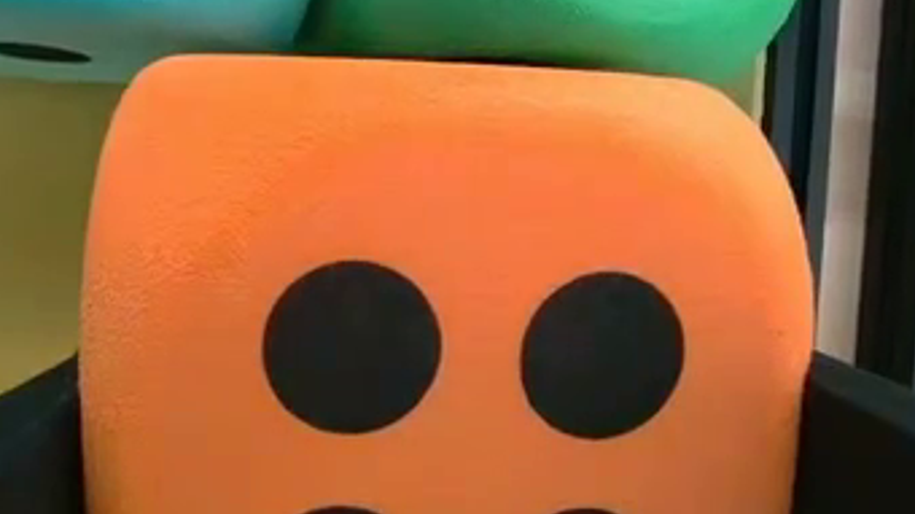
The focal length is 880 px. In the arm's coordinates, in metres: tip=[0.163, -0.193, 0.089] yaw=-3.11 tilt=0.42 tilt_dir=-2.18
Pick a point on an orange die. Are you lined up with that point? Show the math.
Orange die: at (445, 391)
Where the gripper would land: (460, 395)
Error right in the image ≈ -0.009 m
Error up in the image ≈ 0.004 m
Image right, in the arm's axes = (cos(yaw), sin(yaw)) = (cos(-3.11), sin(-3.11)) = (-1.000, -0.032)
Image up, in the arm's axes = (-sin(yaw), cos(yaw)) = (0.032, -1.000)
Move = error right × image right + error up × image up = -0.009 × (-1.000, -0.032) + 0.004 × (0.032, -1.000) = (0.009, -0.004) m
New position = tip + move = (0.163, -0.193) + (0.009, -0.004) = (0.172, -0.197) m
Distance to move = √(0.009² + (-0.004)²) = 0.010 m
Lined up (within 0.02 m)? 0.010 < 0.02, so yes
